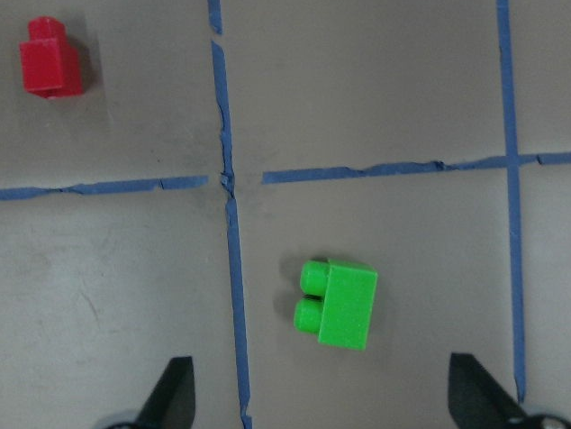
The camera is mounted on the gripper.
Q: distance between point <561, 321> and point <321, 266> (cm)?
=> 21.6
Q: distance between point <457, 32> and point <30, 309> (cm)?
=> 43.2
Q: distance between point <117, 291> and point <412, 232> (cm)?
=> 25.7
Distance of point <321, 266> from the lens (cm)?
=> 33.5
